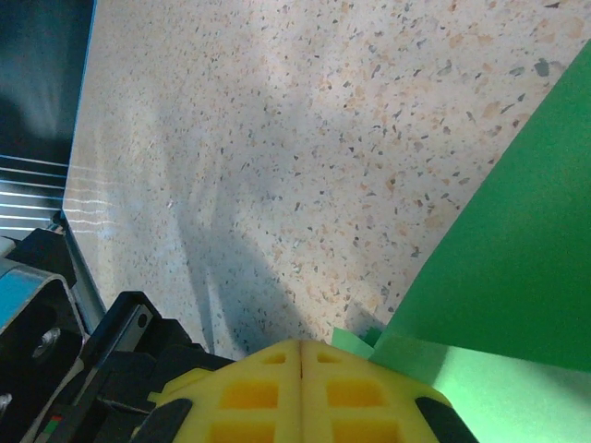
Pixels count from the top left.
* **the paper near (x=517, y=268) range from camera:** 54 mm.
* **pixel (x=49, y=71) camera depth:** 496 mm.
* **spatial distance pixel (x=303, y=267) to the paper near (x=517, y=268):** 105 mm.
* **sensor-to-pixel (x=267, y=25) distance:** 183 mm.
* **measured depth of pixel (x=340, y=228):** 141 mm.
